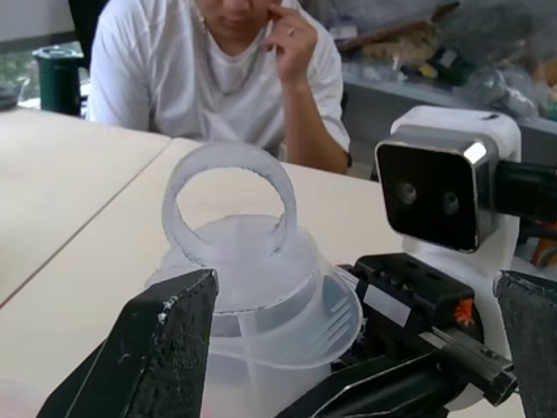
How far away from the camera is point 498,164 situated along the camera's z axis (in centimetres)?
17.5

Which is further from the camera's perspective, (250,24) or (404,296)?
(250,24)

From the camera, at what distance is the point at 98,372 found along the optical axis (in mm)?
66

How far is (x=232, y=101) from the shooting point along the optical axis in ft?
3.291

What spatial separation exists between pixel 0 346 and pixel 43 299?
2.09 inches

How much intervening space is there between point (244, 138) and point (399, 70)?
689 millimetres

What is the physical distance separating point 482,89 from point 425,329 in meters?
1.451

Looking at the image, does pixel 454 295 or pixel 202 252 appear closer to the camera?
pixel 202 252

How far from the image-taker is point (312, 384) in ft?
0.451

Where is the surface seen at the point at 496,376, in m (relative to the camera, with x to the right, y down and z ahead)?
(0.066, 0.051, 0.149)

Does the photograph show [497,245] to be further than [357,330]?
Yes

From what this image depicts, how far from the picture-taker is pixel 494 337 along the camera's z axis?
0.192m

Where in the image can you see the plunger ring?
[230, 202]

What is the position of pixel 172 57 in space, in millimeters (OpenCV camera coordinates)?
(-186, -267, 946)

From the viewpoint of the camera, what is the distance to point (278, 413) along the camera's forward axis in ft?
0.416

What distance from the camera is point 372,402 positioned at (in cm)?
13.5

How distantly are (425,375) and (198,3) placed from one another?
850mm

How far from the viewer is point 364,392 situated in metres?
0.138
